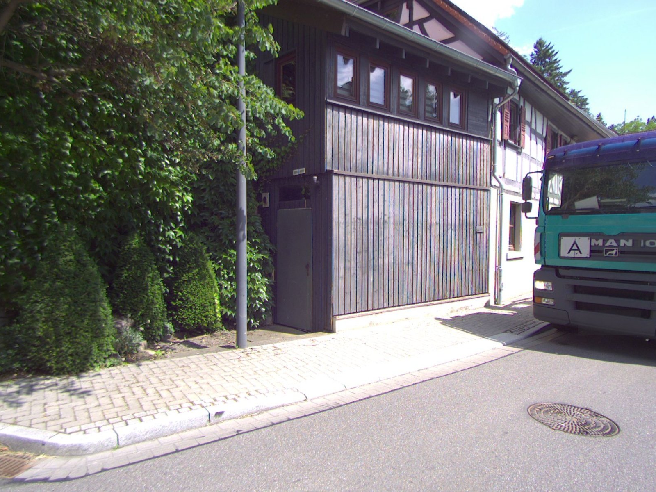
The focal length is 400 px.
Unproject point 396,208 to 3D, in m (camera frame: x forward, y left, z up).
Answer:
(7.38, -1.25, 0.65)

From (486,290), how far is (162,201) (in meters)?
7.00

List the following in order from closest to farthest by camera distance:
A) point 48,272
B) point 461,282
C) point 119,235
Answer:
1. point 48,272
2. point 119,235
3. point 461,282

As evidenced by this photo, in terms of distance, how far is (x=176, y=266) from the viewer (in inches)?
245

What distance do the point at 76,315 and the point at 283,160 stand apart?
4032 mm

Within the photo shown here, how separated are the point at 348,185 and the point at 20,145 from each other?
474 cm

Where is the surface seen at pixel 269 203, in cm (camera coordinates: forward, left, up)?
(745, 108, 75)

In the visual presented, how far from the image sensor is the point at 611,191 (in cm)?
727

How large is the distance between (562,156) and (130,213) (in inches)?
278

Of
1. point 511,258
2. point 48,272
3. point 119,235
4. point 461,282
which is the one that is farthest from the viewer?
point 511,258

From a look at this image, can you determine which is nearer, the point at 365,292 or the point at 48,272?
the point at 48,272

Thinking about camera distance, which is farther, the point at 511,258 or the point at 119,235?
the point at 511,258

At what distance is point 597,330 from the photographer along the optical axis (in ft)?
23.9

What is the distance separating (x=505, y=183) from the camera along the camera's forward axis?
10.4 meters

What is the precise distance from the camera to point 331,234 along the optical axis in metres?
6.44

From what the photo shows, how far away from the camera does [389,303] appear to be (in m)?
7.34

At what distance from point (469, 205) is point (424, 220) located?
1.45m

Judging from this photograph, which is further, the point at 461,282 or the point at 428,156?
the point at 461,282

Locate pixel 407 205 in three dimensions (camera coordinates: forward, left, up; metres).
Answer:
(7.53, -1.46, 0.72)

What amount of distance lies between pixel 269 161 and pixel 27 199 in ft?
12.0

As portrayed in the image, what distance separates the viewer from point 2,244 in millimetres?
5291

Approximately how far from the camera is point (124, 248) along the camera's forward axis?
5.80 meters

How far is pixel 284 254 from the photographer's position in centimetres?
723
